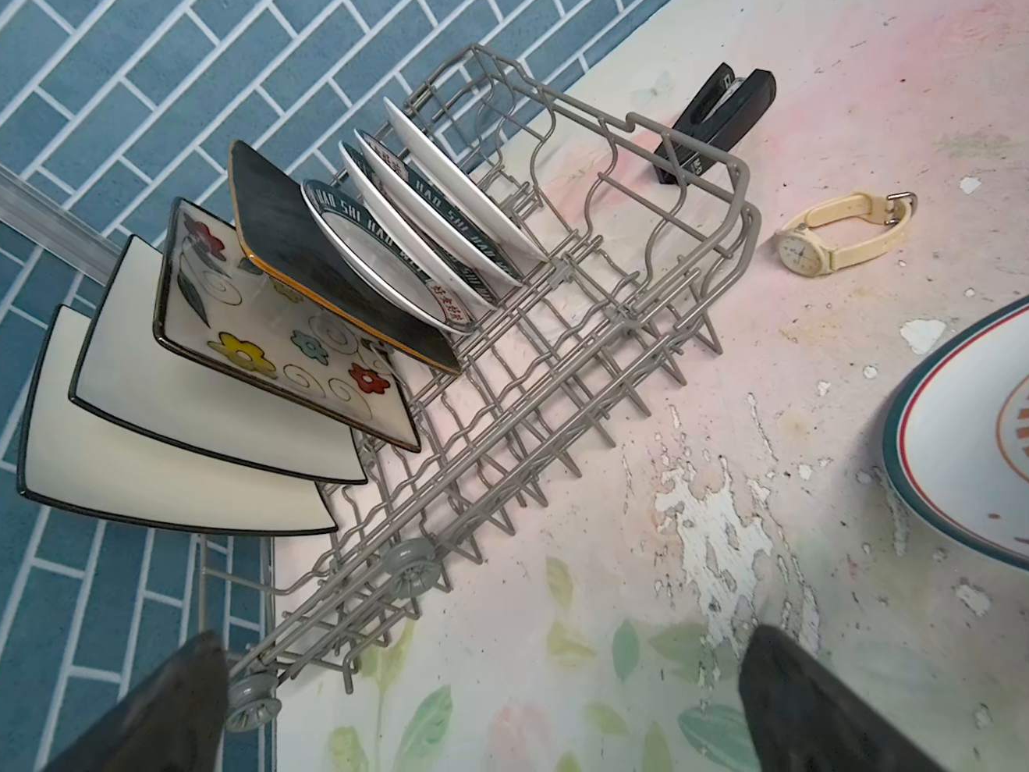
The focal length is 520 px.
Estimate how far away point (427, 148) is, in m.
0.351
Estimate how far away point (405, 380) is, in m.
0.481
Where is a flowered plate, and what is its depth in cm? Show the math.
Position in the image: (232, 318)
Edge pixels: (164, 266), (405, 397)
Size in pixels = sqrt((405 - 164)^2 + (397 - 266)^2) = 274 px
True size ≈ 20.3 cm
Distance = focal length * true size / size in pixels = 520 * 20.3 / 274 = 38.5 cm
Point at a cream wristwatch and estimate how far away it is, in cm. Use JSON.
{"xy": [810, 256], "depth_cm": 32.1}
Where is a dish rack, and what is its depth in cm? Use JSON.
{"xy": [649, 247], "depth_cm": 40.1}
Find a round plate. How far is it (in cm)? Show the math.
Position in the image: (388, 282)
Edge pixels: (303, 184), (456, 332)
Size in pixels = sqrt((456 - 303)^2 + (332 - 184)^2) = 213 px
True size ≈ 16.5 cm
Distance = focal length * true size / size in pixels = 520 * 16.5 / 213 = 40.3 cm
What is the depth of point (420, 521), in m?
0.388
